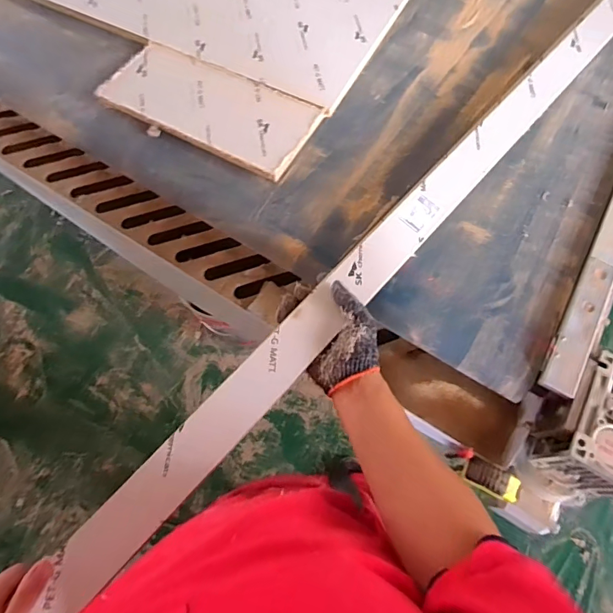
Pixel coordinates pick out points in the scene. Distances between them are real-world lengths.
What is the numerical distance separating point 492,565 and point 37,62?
3.468 feet

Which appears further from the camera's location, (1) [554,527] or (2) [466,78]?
(2) [466,78]

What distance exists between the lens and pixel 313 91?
0.739 m

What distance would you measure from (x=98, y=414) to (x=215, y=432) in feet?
4.372

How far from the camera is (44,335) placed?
1.777m

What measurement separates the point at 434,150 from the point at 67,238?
174.1 cm

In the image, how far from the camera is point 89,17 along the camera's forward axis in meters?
0.831

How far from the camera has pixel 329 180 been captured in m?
0.689

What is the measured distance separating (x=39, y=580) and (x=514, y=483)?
0.556 m

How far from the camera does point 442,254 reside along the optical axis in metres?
0.633

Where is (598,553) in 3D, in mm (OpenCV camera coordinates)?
(913, 757, 1393)

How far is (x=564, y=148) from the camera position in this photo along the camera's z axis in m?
0.696

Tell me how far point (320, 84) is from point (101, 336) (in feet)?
4.316

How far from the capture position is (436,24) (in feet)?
2.664

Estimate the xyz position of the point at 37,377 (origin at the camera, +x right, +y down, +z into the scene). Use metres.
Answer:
(-0.956, 0.240, 1.698)

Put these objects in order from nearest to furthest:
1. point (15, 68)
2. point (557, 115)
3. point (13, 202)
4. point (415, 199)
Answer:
point (415, 199) < point (557, 115) < point (15, 68) < point (13, 202)

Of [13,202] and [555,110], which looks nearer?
[555,110]

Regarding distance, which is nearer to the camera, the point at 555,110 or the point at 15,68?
the point at 555,110

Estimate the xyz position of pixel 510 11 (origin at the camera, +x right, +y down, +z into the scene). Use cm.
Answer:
(43.7, -62.9, 82.4)

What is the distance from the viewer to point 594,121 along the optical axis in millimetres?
717

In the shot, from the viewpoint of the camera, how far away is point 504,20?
815 millimetres

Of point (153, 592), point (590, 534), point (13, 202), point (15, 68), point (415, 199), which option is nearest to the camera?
point (153, 592)

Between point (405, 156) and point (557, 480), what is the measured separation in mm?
536
